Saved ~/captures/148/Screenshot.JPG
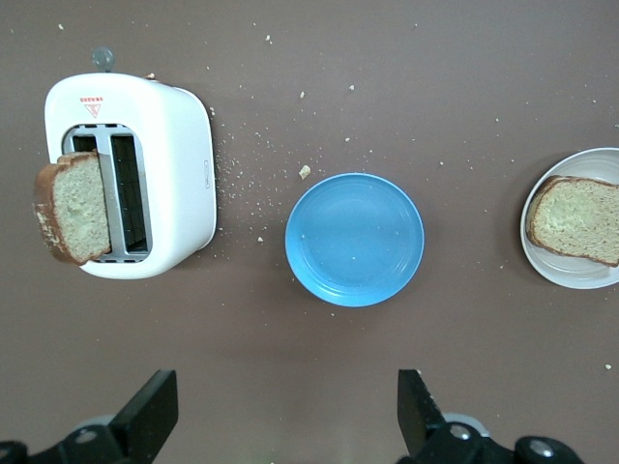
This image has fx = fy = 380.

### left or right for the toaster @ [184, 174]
Left

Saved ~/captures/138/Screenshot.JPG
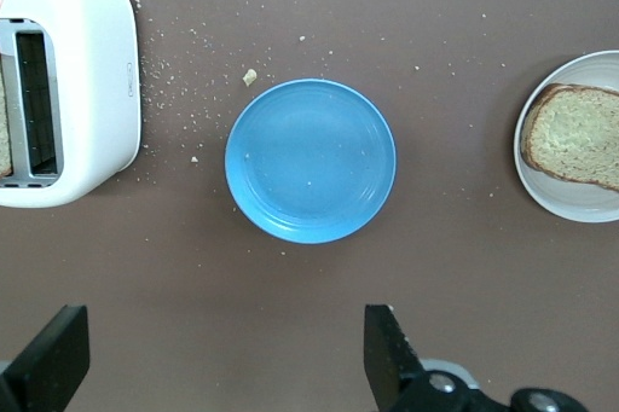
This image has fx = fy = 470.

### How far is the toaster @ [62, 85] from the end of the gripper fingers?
About 0.305 m

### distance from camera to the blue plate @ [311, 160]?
About 0.564 m

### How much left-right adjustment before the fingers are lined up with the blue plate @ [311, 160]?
0.074 m to the right

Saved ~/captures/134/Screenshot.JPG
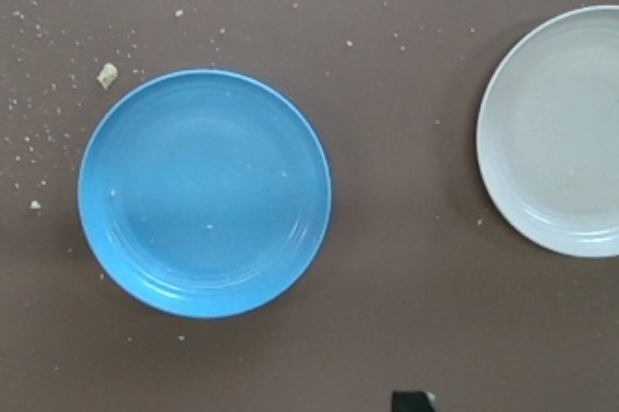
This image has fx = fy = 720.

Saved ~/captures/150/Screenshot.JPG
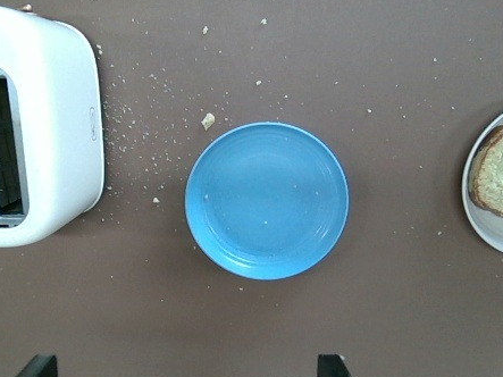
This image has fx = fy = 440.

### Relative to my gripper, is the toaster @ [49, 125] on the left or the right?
Left

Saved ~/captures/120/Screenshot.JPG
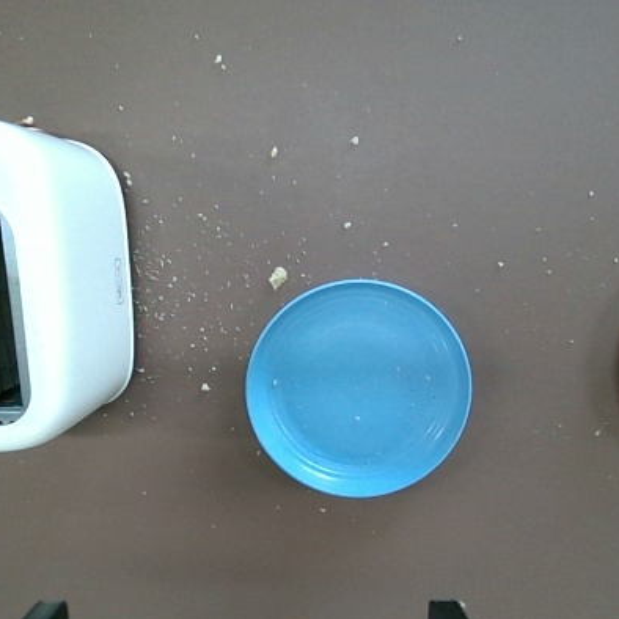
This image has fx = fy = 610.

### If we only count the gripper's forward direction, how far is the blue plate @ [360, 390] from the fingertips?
About 0.394 m

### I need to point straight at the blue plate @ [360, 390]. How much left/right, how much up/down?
0.074 m to the right and 0.022 m up

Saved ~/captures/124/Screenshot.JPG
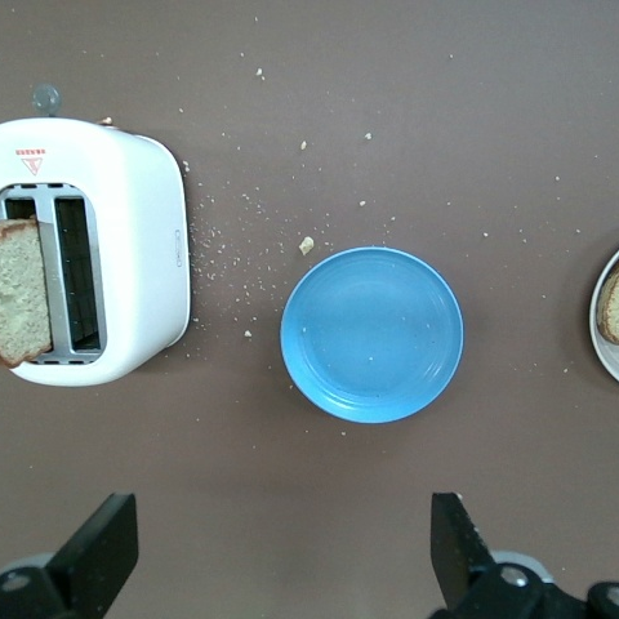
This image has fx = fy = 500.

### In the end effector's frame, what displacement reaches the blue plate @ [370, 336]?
0.069 m to the right, 0.004 m up and 0.400 m forward

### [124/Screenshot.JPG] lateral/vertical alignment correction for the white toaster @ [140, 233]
0.141 m to the left and 0.109 m up

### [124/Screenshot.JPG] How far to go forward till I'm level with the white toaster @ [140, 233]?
About 0.269 m

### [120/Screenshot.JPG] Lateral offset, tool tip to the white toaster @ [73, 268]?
0.139 m to the left

